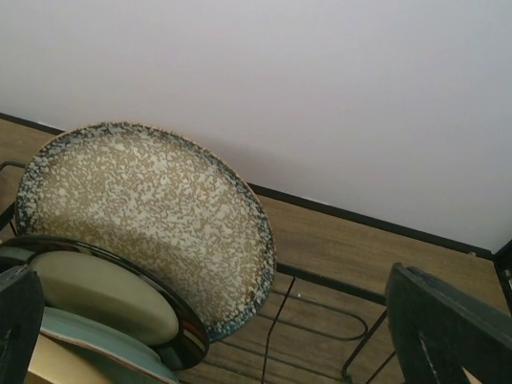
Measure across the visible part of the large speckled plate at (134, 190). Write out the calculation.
True span ≈ 25.0 cm
Edges: (40, 150), (271, 280)
Apparent span = sqrt((271 - 40)^2 + (280 - 150)^2) = 265 px
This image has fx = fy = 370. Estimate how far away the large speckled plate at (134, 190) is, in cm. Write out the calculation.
Depth = focal length * true span / apparent span = 370 * 25.0 / 265 = 34.9 cm
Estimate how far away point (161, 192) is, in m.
0.354
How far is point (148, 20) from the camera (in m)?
0.540
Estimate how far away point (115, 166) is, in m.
0.355
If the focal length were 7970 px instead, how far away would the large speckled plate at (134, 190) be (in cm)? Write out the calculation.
Depth = focal length * true span / apparent span = 7970 * 25.0 / 265 = 751.9 cm
